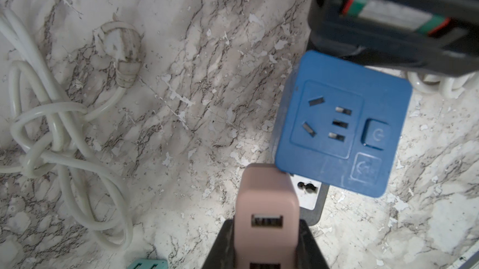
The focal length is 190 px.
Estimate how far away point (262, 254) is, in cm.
7.4
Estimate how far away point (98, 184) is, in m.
0.209
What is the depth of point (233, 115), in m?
0.193
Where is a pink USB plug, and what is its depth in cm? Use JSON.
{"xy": [267, 207], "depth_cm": 7.3}
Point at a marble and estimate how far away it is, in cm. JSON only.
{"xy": [180, 137], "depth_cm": 19.9}
